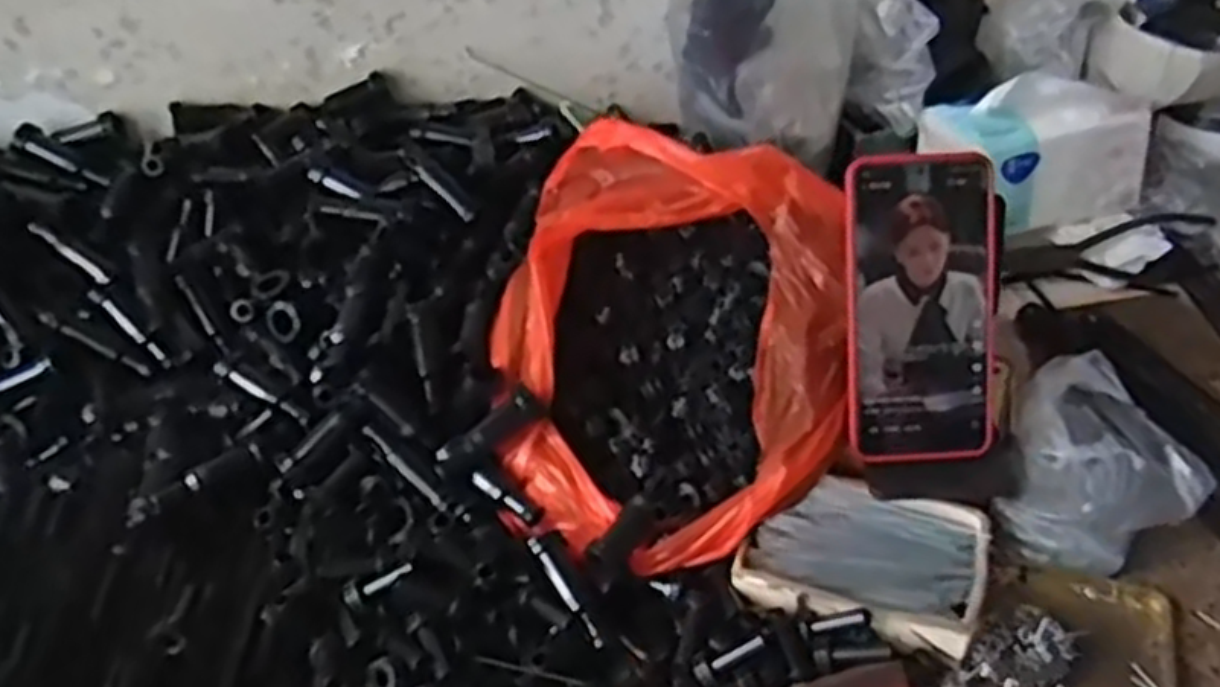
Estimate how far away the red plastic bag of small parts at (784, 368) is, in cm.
58.7
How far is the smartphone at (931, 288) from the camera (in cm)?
55.2
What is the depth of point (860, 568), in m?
0.545
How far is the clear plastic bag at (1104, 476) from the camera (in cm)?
58.8
